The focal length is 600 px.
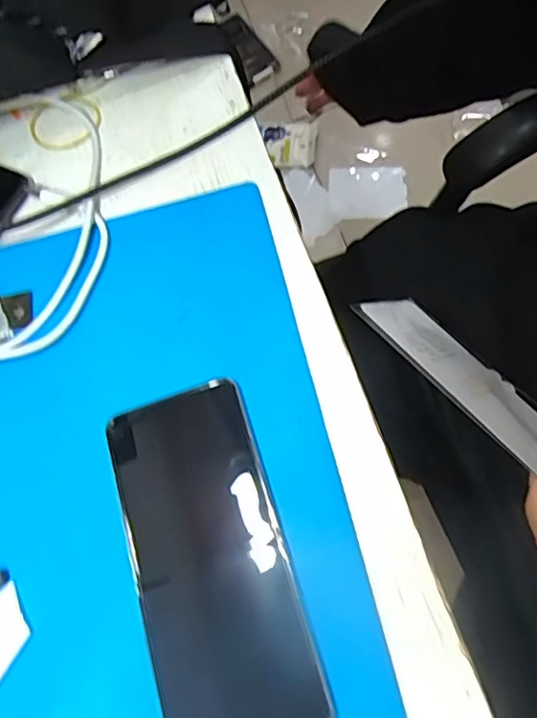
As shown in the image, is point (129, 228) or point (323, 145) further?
point (323, 145)

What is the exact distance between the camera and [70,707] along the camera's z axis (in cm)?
28.9

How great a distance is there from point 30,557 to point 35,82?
26.6cm

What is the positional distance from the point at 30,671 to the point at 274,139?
117.9cm

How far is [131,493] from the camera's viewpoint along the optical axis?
0.314 metres

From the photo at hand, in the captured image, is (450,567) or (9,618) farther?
(450,567)

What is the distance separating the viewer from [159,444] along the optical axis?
0.315 m

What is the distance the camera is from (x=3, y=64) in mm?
337

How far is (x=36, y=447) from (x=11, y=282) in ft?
0.330

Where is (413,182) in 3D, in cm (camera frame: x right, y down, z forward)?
(32.0, -38.9, 125.8)

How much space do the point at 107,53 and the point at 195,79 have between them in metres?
0.057

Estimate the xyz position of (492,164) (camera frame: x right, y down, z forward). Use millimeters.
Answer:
(197, -172, 498)

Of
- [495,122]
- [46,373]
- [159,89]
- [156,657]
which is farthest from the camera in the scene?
[495,122]

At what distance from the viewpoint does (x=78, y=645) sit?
299mm

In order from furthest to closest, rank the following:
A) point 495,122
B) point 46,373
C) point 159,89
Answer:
point 495,122 → point 159,89 → point 46,373

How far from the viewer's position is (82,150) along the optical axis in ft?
1.262

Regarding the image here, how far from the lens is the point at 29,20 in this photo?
33.3 cm

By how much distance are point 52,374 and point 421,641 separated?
242mm

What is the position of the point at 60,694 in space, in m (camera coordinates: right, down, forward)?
(-0.092, 0.148, 0.291)

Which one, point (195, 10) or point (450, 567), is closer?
point (195, 10)

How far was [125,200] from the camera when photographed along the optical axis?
0.373 meters

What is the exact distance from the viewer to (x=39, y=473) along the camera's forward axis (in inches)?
12.67

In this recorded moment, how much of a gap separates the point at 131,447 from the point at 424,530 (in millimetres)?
340
